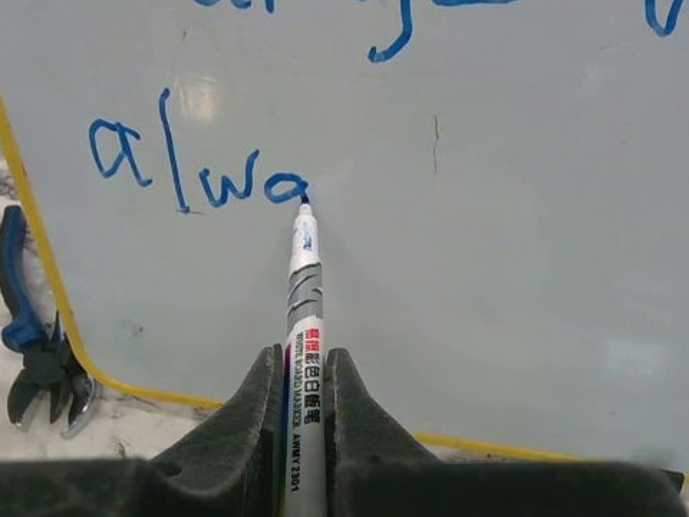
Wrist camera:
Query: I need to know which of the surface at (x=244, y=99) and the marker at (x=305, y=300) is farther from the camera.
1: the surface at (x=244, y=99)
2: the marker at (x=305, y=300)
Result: 1
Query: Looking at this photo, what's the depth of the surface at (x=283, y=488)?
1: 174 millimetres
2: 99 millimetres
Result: 2
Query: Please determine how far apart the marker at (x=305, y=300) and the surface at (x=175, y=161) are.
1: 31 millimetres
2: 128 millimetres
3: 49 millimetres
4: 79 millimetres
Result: 4
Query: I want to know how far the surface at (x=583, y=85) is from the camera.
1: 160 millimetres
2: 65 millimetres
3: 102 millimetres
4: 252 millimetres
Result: 1
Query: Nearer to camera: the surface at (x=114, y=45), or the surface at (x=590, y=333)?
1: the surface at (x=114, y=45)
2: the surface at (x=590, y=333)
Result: 1
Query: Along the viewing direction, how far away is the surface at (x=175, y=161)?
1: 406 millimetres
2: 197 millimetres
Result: 2
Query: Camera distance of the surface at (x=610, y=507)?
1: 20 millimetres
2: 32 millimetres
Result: 2
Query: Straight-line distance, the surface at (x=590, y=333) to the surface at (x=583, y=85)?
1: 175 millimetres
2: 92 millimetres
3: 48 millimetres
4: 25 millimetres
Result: 2
